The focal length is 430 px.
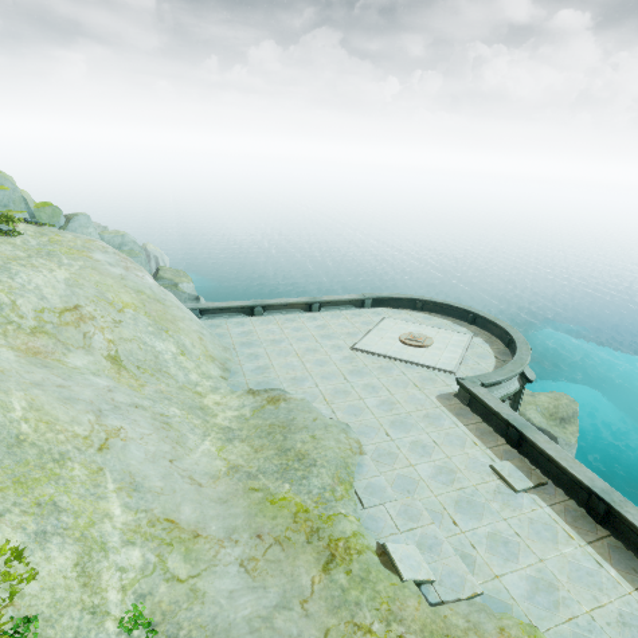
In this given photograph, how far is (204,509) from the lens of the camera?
38.0ft

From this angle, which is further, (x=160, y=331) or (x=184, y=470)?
(x=160, y=331)

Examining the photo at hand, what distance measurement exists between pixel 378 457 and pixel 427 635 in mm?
6461

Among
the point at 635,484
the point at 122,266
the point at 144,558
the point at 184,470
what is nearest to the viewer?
the point at 144,558

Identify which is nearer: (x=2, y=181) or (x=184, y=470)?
(x=184, y=470)

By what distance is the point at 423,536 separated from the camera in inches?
455

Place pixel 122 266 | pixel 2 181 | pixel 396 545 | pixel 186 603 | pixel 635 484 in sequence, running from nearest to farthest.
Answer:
pixel 186 603
pixel 396 545
pixel 122 266
pixel 2 181
pixel 635 484

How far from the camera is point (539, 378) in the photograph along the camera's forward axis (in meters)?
50.4

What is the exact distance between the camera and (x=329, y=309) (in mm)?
28559

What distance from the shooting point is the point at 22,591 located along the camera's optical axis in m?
8.33

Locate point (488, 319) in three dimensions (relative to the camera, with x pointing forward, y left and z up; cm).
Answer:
(2598, -1059, -8)

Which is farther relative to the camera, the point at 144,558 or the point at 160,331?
the point at 160,331

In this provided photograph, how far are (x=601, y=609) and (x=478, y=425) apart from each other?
7.60 meters

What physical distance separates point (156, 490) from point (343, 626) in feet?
19.3

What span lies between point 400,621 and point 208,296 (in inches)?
2853

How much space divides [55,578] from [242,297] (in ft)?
235

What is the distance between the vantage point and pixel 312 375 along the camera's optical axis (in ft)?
66.5

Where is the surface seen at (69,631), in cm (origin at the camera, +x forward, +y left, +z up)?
(832, 468, -594)

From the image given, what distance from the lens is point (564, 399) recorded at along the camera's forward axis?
3173cm

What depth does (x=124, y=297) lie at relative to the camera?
63.0 feet

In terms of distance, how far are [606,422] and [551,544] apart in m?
33.1

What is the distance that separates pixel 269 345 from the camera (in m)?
23.2

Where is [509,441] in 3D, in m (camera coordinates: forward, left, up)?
(15.56, -7.23, -4.66)
